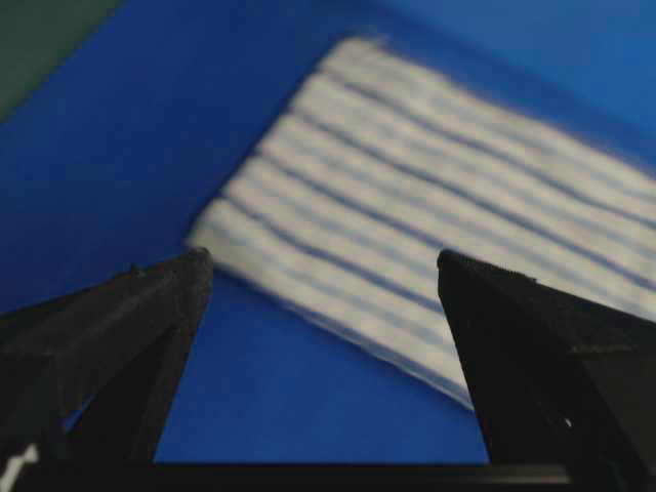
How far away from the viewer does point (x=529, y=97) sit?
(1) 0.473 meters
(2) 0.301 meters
2

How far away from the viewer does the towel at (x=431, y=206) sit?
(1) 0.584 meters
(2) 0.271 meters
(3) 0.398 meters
2

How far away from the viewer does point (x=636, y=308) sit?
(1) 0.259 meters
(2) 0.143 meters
1

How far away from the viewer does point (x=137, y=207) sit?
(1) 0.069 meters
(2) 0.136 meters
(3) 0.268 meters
3

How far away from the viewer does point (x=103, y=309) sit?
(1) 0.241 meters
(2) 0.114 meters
2

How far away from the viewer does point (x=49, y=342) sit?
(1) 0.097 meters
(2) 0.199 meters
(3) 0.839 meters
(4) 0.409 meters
1

